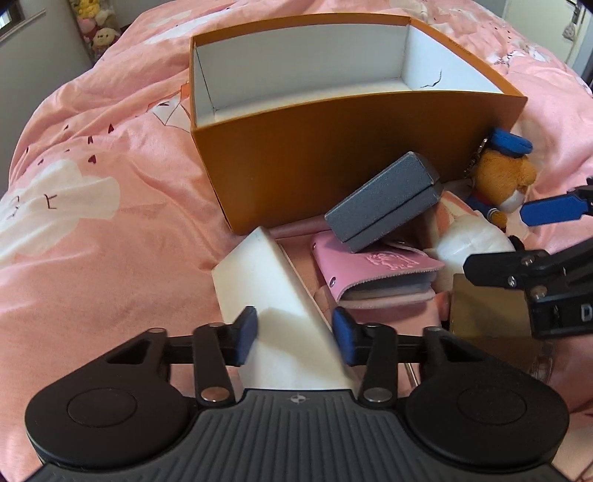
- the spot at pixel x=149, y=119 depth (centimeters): 28.4
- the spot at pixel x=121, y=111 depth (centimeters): 29.3
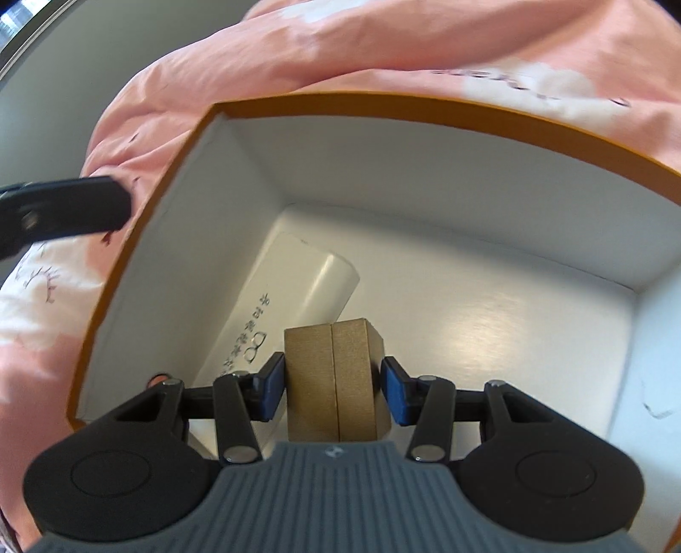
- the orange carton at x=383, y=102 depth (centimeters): 12.5
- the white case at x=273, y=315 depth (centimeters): 20.5
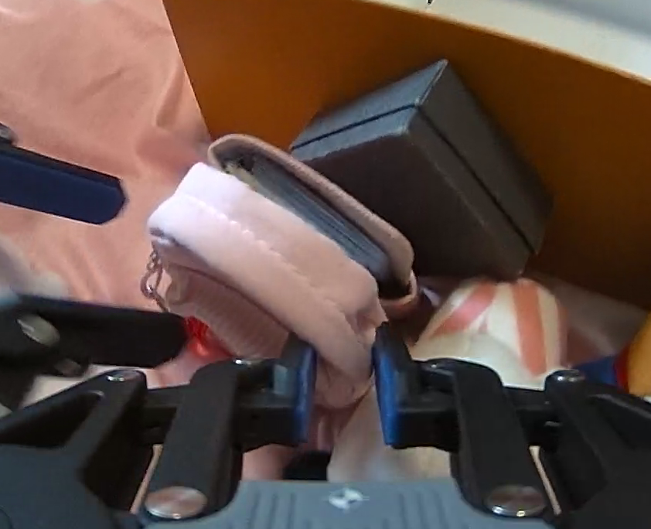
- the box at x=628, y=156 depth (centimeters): 17.3
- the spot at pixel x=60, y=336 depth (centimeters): 11.7
